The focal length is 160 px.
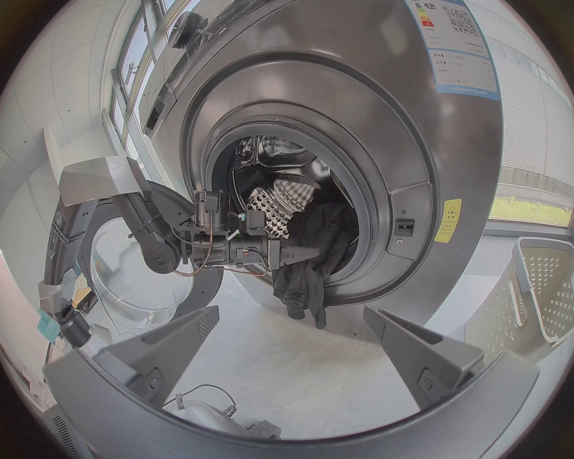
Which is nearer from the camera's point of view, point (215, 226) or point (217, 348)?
point (215, 226)

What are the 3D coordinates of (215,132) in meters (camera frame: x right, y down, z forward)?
(-0.105, -0.140, 0.191)

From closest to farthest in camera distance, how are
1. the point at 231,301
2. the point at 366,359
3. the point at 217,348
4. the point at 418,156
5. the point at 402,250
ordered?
the point at 418,156
the point at 402,250
the point at 366,359
the point at 217,348
the point at 231,301

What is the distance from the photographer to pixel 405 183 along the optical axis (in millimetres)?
123

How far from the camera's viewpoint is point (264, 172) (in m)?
0.559

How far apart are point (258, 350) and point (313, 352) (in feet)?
0.676

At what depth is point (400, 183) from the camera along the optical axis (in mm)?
126

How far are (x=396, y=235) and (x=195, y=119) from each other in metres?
0.319

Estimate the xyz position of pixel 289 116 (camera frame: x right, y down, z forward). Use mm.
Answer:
(2, -116, 137)

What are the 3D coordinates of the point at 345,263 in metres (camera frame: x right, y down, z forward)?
(0.099, 0.058, 0.256)

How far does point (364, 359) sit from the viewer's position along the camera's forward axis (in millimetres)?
358

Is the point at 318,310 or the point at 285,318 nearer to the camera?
the point at 318,310

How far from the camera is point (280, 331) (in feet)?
1.737

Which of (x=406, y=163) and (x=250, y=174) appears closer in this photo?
(x=406, y=163)

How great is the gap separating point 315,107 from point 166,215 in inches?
13.44

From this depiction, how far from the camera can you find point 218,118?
170mm

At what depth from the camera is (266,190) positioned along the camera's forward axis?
60.4 centimetres

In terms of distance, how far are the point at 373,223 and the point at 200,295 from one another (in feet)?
1.484

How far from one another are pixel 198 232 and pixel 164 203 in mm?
175

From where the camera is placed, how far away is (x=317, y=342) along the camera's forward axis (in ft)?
1.490

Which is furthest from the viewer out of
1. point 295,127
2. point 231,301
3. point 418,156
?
point 231,301

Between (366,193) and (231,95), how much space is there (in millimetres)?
191

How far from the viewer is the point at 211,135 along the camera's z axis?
19.5 centimetres
